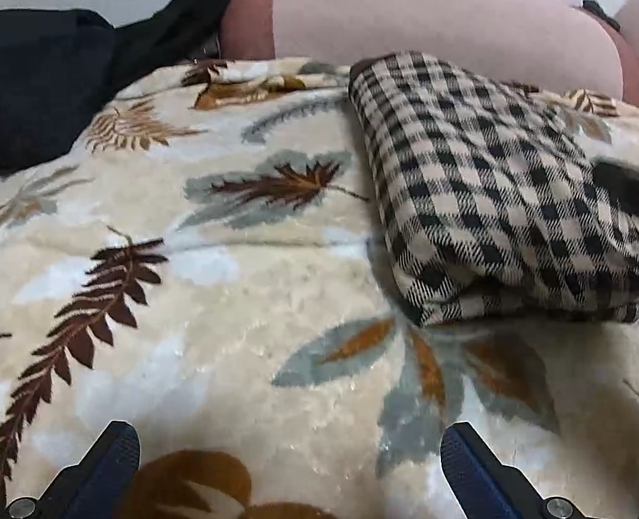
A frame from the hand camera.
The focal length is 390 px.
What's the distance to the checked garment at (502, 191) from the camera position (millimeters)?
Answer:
The checked garment at (502, 191) sits about 237 millimeters away.
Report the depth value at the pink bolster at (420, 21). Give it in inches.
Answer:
The pink bolster at (420, 21) sits about 20.5 inches away.
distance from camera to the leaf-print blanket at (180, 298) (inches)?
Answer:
8.9 inches or so.
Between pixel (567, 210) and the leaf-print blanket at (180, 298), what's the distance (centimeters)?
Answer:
Roughly 26.5 centimeters in a straight line.
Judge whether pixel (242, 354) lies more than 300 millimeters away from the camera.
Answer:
no
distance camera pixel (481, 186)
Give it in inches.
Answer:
Approximately 9.3 inches.
